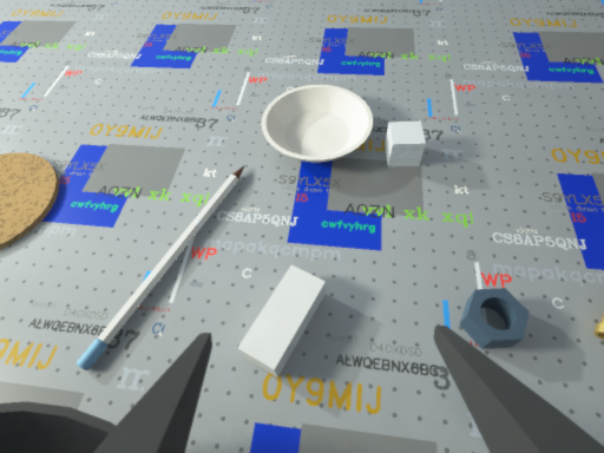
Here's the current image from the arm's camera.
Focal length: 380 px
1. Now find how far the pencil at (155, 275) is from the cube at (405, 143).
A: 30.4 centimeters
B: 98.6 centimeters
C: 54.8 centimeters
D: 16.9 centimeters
D
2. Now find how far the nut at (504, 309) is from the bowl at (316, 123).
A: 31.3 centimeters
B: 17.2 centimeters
B
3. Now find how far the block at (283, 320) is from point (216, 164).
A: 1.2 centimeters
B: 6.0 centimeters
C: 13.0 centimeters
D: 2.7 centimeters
C
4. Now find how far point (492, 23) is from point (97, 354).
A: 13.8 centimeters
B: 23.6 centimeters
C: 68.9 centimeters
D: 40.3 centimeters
D
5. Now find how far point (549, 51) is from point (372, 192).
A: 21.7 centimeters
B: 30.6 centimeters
A
